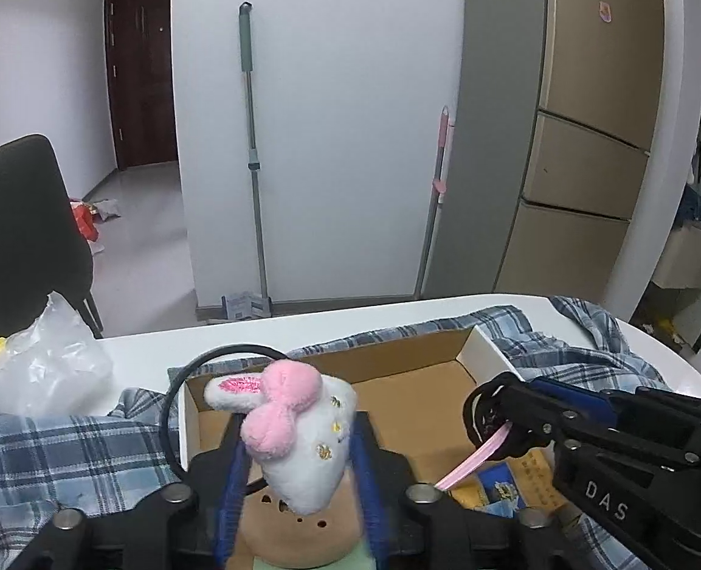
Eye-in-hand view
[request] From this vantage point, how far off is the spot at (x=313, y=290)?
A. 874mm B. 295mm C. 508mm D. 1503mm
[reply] D
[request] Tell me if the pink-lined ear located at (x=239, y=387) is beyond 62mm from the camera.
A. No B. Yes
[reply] B
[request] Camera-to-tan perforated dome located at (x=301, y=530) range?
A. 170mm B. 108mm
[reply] A
